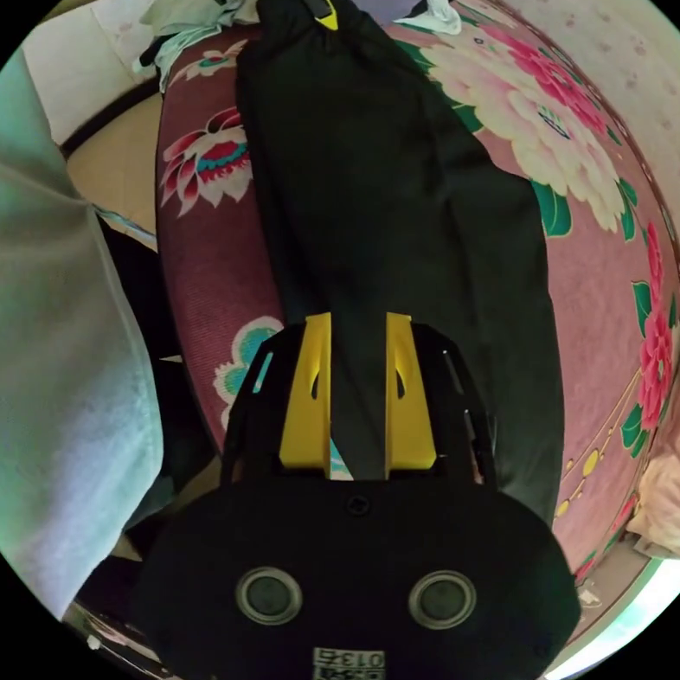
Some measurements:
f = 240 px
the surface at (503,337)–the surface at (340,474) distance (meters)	0.270
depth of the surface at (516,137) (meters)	0.290
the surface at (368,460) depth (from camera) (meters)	0.270
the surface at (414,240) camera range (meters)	0.256
